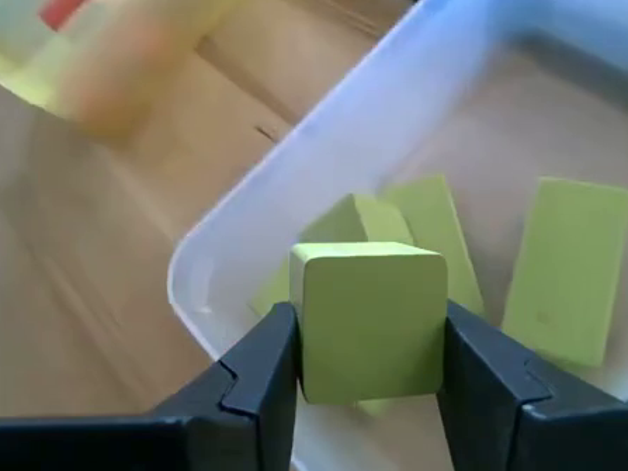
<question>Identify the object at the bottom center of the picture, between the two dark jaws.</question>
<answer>It is a yellow-green block with slightly rounded edges.</answer>
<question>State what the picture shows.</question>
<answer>The picture shows a gripper holding a yellow-green block over a translucent plastic bin containing similar blocks.</answer>
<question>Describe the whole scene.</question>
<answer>A dark two-jawed gripper holds a yellow-green block above a translucent plastic container with more blocks of the same color inside. The container rests on a brown wooden-looking surface. At the top left, part of a blurry yellowish container with red and orange areas is visible.</answer>
<question>Could you estimate how far the point at 52,173 is from the camera? In inches, please. Roughly is fine.</question>
<answer>12</answer>
